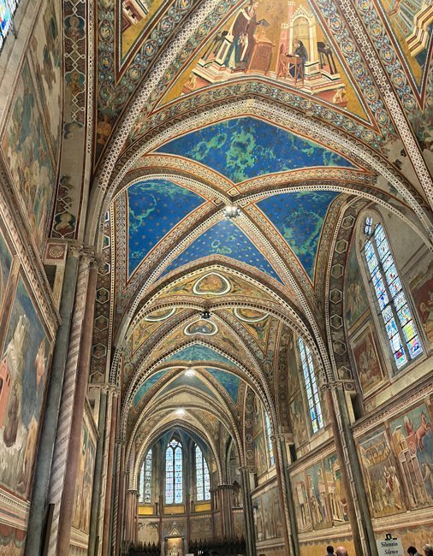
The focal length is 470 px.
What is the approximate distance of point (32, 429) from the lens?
18.2ft

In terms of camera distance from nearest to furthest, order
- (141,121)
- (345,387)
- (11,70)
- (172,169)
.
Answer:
(11,70) < (141,121) < (172,169) < (345,387)

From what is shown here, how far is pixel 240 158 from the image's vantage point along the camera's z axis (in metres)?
12.1

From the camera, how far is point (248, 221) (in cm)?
1380

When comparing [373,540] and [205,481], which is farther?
[205,481]

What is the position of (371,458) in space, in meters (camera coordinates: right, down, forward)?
(4.09, 4.77, 12.42)

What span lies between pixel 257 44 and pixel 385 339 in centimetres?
787

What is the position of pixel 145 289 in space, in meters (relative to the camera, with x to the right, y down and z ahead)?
(-2.08, 0.34, 13.73)

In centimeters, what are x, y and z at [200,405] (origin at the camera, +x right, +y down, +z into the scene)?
(-95, 771, 2839)

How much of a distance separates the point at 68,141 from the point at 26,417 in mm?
4956

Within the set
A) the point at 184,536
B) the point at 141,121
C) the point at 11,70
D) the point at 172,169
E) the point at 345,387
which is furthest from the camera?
the point at 184,536

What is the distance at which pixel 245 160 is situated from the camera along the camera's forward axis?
1213 cm

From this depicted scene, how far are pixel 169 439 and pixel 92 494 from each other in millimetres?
22845

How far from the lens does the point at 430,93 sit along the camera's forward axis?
356 inches

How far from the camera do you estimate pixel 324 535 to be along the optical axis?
15.0 m

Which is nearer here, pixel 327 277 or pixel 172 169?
pixel 172 169

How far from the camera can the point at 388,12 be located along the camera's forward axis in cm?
855

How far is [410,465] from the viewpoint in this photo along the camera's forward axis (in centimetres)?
1073

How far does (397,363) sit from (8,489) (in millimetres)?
9695

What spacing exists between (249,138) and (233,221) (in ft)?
9.61

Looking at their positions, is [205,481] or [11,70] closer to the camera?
[11,70]

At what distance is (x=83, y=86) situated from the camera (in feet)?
26.3

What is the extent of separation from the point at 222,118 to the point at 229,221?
12.4 ft
